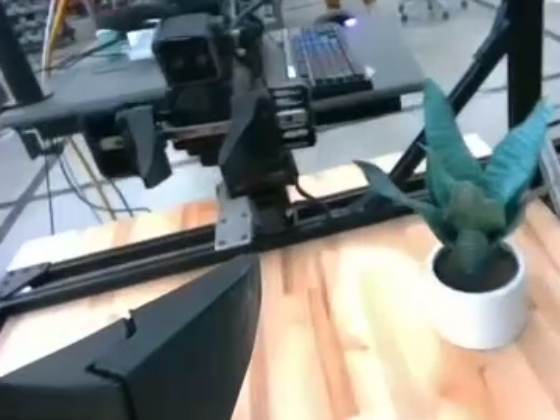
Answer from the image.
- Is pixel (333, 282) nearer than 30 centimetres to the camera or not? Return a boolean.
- False
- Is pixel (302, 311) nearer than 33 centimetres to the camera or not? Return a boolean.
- False
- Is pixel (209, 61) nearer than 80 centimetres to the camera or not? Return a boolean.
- True
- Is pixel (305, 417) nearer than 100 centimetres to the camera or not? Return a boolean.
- True
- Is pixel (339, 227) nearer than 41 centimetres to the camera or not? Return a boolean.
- False
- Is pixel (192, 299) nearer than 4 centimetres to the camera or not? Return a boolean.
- False
